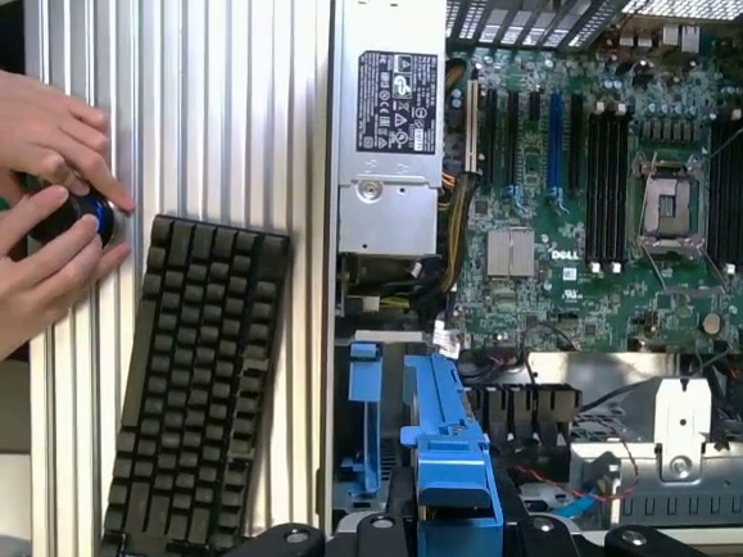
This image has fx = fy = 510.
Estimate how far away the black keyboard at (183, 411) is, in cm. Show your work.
True size ≈ 12.3 cm
Edges: (124, 401), (260, 424)
Apparent size = √((260 − 124)² + (424 − 401)²) = 138 px
Distance = focal length × true size / apparent size = 510 × 12.3 / 138 = 45.5 cm
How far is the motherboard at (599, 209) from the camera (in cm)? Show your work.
True size ≈ 28.8 cm
Edges: (598, 351), (601, 53)
Apparent size = √((601 − 598)² + (351 − 53)²) = 298 px
Distance = focal length × true size / apparent size = 510 × 28.8 / 298 = 49.3 cm
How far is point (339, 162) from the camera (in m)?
0.322
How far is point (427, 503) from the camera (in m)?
0.105
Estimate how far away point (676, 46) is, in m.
0.464
